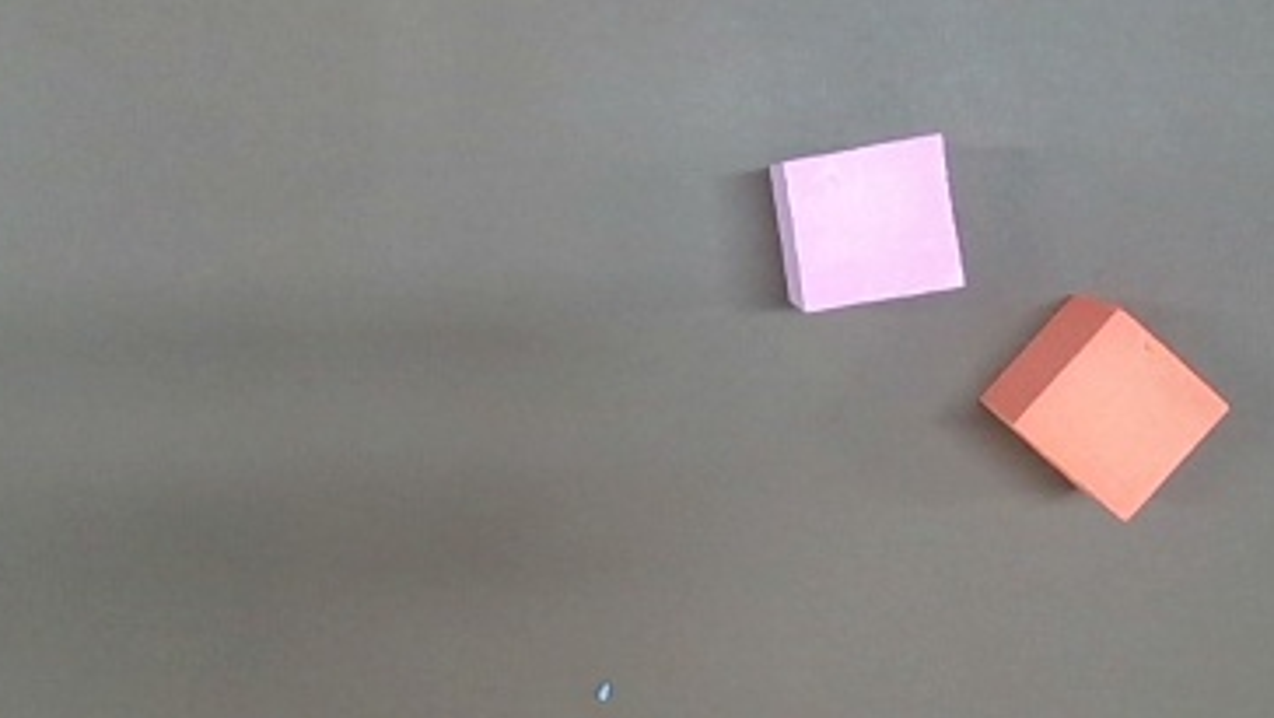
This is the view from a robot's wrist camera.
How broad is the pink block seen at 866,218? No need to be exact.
approx. 6 cm
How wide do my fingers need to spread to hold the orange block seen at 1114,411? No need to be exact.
approx. 7 cm
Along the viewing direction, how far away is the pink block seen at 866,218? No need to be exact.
approx. 53 cm
